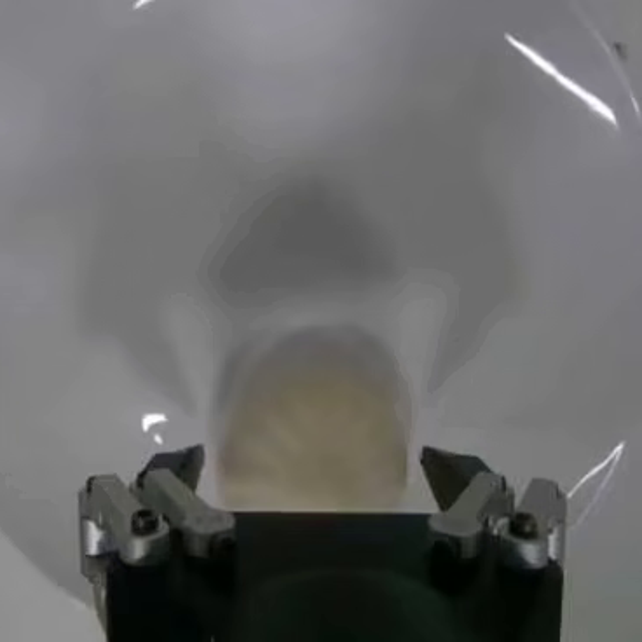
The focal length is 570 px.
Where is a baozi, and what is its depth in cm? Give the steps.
Position in the image: (313, 428)
Opposite edges: (218, 418), (410, 418)
Size in pixels = 410 - 218 = 192 px
Physical size ≈ 8.6 cm
Distance = focal length · physical size / size in pixels = 570 · 8.6 / 192 = 25.5 cm
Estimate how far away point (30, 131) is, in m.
0.23
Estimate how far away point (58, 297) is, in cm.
24.2
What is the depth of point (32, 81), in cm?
22.7
